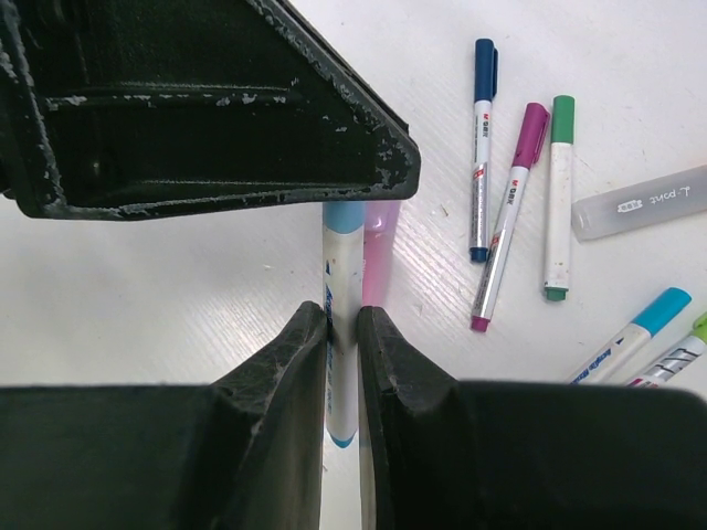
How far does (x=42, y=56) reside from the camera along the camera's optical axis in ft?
0.26

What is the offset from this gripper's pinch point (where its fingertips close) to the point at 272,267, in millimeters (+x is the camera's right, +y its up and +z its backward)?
(-47, 15, -126)

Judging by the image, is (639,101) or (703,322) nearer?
(703,322)

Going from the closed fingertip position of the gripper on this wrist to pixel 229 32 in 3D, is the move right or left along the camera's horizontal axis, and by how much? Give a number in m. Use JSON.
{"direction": "left", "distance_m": 0.023}

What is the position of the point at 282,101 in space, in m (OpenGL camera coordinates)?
(-0.015, 0.035, -0.095)

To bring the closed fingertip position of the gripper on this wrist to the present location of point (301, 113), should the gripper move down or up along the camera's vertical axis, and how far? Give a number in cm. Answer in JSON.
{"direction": "up", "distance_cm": 5.2}

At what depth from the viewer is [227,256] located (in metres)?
0.28

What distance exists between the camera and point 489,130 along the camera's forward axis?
261mm

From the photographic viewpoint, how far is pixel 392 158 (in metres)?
0.10

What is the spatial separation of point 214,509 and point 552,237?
24.5cm

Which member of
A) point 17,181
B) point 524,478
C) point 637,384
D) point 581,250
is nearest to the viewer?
point 524,478

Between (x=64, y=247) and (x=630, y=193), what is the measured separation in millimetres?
362

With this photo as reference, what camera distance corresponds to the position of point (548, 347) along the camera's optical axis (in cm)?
24.5

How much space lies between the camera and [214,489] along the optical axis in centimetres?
3.7

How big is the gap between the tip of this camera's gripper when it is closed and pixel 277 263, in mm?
135

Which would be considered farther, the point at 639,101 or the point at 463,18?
the point at 463,18

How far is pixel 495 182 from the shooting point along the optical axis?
0.863 ft

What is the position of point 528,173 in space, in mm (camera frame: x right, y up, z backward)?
(107, 53, -260)

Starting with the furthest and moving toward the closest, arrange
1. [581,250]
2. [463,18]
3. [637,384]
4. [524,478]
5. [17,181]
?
[463,18] → [581,250] → [637,384] → [17,181] → [524,478]

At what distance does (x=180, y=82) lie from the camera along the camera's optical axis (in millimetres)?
92

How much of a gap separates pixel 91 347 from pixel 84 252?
65mm

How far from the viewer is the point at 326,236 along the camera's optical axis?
13.0cm

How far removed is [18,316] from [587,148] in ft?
1.28

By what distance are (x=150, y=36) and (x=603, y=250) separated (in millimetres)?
250

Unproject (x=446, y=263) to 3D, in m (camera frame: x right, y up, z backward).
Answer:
(0.058, -0.001, -0.261)

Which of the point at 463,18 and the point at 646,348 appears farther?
the point at 463,18

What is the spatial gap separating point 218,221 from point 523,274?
0.19 m
